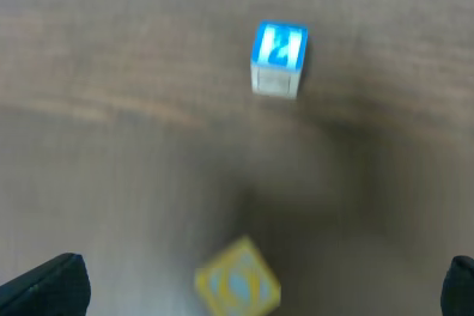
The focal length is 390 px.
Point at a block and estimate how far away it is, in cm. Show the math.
Location: (281, 37)
Opposite edges: (271, 94), (283, 22)
Size in pixels = √((283 - 271)² + (94 - 22)²) = 73 px
Real size ≈ 4.4 cm
Distance = focal length × real size / size in pixels = 390 × 4.4 / 73 = 23.5 cm
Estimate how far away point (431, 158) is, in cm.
23.1
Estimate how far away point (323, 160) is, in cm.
22.9
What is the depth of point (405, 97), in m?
0.25
